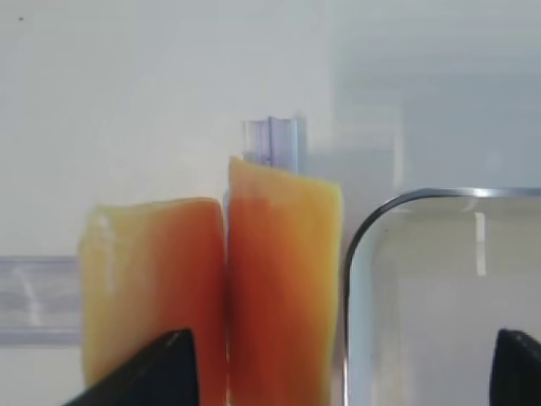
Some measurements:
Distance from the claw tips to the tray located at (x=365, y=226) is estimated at 7.6 centimeters.
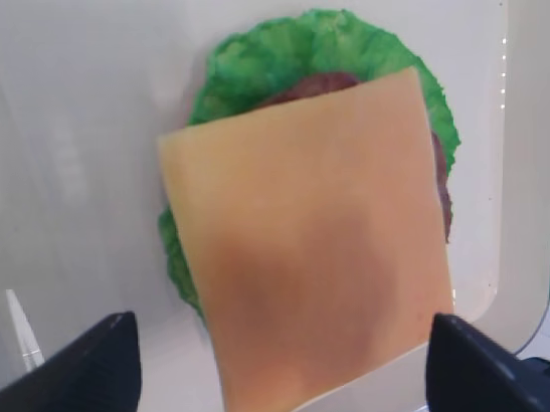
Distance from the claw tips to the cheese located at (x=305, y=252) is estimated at 2.6 centimeters.
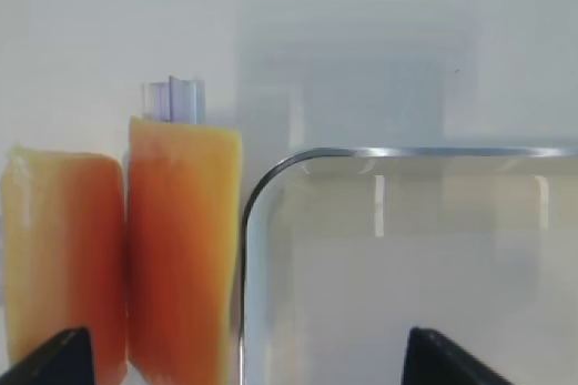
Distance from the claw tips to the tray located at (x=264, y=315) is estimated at 9.5 centimeters.
